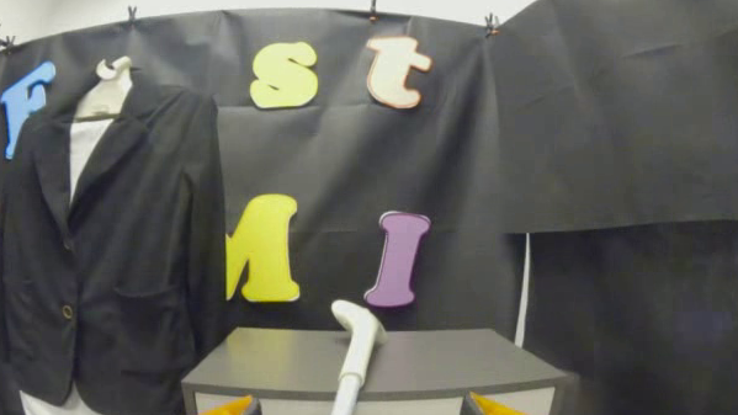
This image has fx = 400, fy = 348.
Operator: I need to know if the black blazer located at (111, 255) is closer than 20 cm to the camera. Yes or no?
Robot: No
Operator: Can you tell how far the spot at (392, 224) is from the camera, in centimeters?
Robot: 108.9 cm
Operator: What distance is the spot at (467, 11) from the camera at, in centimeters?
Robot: 117.1 cm
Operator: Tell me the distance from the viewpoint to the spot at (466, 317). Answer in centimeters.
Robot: 106.7 cm
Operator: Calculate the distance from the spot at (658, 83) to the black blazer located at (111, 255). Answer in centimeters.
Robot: 99.6 cm
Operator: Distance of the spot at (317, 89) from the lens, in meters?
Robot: 1.088 m
